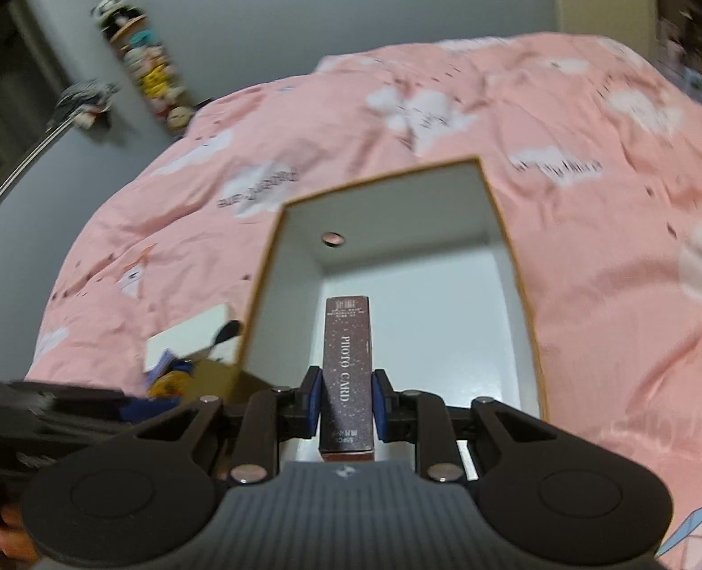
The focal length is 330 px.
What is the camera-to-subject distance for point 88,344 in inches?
15.26

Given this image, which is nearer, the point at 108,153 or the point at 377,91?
the point at 377,91

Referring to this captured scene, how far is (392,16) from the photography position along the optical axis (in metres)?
1.276

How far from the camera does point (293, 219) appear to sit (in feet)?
1.121

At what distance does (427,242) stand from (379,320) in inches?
4.13

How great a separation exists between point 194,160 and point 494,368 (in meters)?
0.665

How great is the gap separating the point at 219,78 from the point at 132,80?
574 millimetres

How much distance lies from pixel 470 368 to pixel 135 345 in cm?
44.3

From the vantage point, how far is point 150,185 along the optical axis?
2.051ft

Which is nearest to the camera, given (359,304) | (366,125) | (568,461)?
(568,461)

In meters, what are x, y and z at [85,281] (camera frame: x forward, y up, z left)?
(0.515, 0.013, 0.530)

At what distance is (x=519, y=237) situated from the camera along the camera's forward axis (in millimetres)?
284

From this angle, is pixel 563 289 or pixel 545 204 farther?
pixel 545 204

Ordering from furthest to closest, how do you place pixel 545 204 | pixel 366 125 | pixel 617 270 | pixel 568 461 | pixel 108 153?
pixel 108 153 → pixel 366 125 → pixel 545 204 → pixel 617 270 → pixel 568 461

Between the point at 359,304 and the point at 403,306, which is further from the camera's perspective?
the point at 403,306

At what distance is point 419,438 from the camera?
70 mm

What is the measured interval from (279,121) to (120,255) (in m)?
0.394

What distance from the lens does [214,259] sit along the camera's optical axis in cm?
49.2

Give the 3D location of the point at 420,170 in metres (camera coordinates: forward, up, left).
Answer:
(0.295, 0.107, -0.065)

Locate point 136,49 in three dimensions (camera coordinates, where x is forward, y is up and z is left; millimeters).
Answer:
(1207, 1321, 1168)

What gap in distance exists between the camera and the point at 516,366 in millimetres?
253

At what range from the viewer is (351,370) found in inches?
4.82

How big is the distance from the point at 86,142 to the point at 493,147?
6.207 ft
